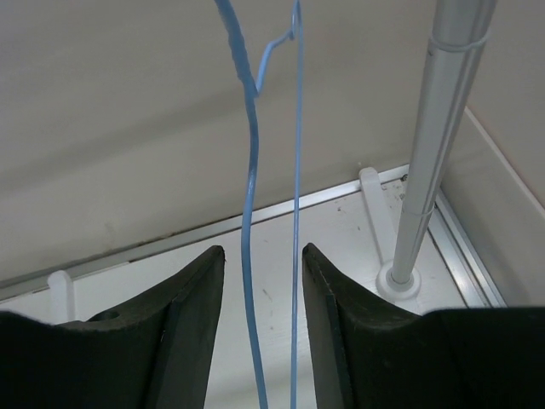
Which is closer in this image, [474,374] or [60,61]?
[474,374]

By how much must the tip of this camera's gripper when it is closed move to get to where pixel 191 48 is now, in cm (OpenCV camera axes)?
(-7.9, -18.0, 19.0)

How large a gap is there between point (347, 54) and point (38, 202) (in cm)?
46.1

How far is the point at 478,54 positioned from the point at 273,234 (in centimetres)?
44.3

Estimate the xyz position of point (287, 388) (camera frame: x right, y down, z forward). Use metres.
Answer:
(0.018, 0.243, 0.447)

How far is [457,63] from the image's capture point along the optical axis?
0.452ft

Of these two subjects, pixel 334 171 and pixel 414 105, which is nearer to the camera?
pixel 414 105

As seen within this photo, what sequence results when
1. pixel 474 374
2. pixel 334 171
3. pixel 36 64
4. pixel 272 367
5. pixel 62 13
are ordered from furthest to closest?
1. pixel 334 171
2. pixel 272 367
3. pixel 36 64
4. pixel 62 13
5. pixel 474 374

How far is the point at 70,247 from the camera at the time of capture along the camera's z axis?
580 mm

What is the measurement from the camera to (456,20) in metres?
0.12

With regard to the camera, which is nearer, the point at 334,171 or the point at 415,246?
the point at 415,246

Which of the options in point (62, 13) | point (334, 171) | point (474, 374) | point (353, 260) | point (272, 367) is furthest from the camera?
point (334, 171)

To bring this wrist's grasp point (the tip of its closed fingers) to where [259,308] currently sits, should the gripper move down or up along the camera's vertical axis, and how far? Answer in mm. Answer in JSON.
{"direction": "down", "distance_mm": 133}

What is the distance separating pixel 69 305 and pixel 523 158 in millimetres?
676

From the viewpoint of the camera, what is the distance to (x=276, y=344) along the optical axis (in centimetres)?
47.5

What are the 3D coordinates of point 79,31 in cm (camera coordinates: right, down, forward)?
(-17.8, -16.0, 30.4)

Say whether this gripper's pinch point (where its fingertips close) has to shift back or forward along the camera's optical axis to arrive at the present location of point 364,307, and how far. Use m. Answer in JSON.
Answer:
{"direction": "back", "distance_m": 0.070}

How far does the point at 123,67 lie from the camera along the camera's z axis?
341 millimetres

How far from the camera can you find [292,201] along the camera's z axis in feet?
1.91

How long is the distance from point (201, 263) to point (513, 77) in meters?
0.37

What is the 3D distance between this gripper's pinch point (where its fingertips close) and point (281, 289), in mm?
377

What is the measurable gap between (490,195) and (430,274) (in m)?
0.13

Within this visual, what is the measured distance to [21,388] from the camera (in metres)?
0.04

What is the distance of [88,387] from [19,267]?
2.324 ft

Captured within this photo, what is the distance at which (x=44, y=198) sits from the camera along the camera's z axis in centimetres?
47.0

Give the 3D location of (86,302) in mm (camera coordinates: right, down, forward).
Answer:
(-319, 162, 566)

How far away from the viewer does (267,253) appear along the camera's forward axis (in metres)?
0.54
